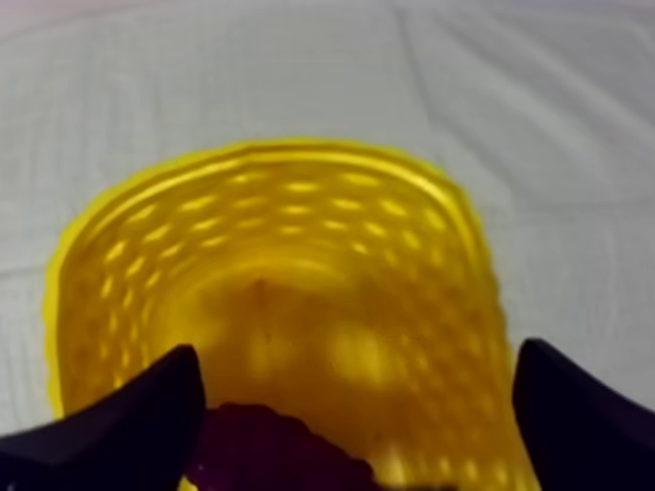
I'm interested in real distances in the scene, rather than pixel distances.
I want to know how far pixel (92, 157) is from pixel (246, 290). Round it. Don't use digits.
Fourteen centimetres

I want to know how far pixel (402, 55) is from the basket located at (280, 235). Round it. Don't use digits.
Seventeen centimetres

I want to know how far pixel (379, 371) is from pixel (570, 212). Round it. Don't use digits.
Seventeen centimetres

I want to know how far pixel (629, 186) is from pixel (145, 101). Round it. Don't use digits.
Thirty-six centimetres

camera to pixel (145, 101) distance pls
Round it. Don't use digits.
Thirty-two centimetres

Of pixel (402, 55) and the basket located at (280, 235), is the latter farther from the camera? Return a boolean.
False

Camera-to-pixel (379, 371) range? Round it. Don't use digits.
Twenty-eight centimetres

